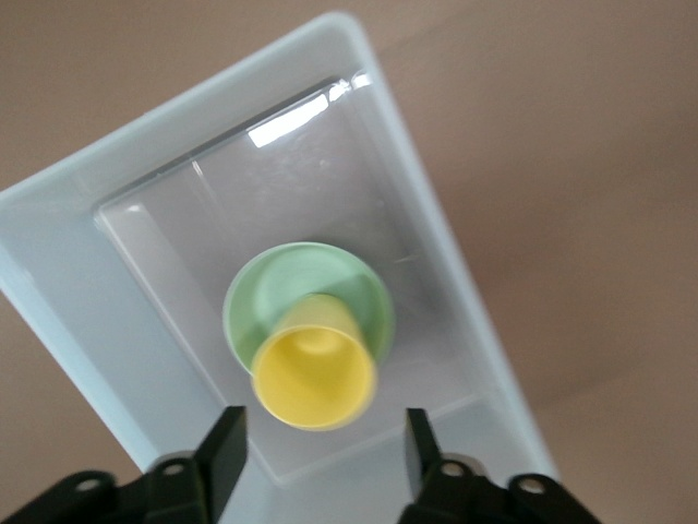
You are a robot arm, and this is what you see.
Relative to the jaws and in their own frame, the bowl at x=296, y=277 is 37 mm left, 36 mm up and 193 mm forward.
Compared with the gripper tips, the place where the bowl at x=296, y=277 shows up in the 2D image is higher.
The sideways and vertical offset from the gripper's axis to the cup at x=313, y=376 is 19 mm left and 32 mm down.
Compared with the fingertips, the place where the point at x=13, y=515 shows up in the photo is lower.
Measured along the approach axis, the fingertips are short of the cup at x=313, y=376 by 147 mm.
